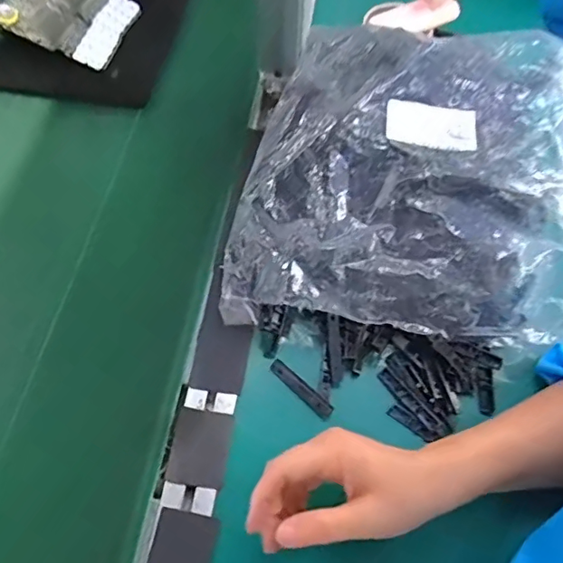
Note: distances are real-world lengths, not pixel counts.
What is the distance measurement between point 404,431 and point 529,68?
36.4cm

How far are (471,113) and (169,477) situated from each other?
0.411 meters

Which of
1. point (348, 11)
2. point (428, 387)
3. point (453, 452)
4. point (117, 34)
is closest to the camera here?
point (453, 452)

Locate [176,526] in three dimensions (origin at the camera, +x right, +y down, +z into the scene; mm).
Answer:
(-77, 181, 390)

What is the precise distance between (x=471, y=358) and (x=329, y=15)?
0.786 metres

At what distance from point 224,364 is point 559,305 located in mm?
284

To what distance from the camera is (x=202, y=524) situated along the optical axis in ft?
1.294

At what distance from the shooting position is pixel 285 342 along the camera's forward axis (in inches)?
18.18

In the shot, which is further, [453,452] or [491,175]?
[491,175]

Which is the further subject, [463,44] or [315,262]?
[463,44]

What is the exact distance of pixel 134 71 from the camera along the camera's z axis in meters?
0.643

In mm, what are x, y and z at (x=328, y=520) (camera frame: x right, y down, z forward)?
(29, 146, 322)

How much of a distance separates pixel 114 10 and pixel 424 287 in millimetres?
525

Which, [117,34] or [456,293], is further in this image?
[117,34]

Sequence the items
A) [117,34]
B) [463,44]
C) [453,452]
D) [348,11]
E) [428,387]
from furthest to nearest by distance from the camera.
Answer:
[348,11] > [117,34] > [463,44] > [428,387] > [453,452]

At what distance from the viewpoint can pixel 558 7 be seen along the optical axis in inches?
29.35

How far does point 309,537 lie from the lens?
32.0cm

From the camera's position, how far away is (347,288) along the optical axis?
0.453m

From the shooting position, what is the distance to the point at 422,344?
452 millimetres

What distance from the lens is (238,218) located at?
1.659 ft

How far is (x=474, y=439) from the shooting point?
367mm

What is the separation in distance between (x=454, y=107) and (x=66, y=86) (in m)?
0.434

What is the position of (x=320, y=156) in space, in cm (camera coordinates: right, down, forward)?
(3.6, -11.4, 49.3)
